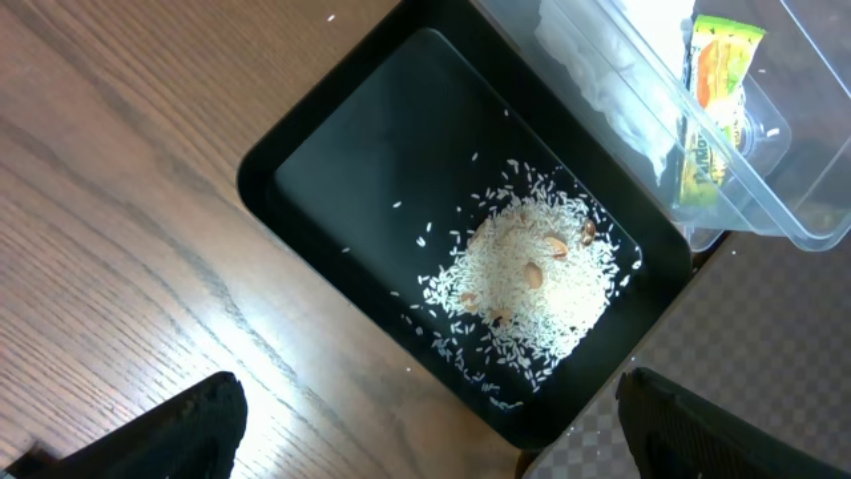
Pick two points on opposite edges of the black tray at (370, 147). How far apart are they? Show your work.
Actual size ≈ 28.1 cm
Opposite edges: (327, 77), (627, 353)
Size in pixels = √((627 - 327)² + (353 - 77)²) = 408 px
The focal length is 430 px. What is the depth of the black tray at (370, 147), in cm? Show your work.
Distance from the camera = focal length · actual size / size in pixels = 430 · 28.1 / 408 = 29.6 cm
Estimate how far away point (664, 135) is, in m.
0.297
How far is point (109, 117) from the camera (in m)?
0.270
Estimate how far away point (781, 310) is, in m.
0.368
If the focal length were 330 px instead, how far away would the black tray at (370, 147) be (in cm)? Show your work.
Distance from the camera = focal length · actual size / size in pixels = 330 · 28.1 / 408 = 22.7 cm
